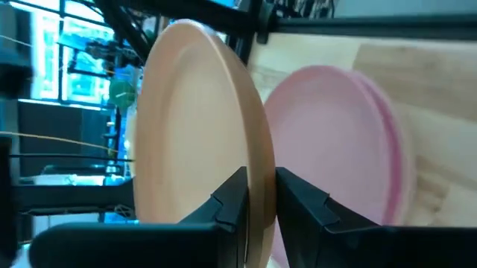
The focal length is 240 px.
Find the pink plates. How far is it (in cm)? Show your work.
Pixel: (336, 149)
Endpoints: (272, 92), (412, 174)
Span in pixels = sqrt((412 - 272)**2 + (174 - 92)**2) = 162 px
Physical span ~ 16.8 cm
Depth = focal length * physical span / span in pixels = 240 * 16.8 / 162 = 24.9 cm
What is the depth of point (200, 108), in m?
0.17
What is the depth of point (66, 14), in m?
3.30
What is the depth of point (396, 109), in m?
0.20
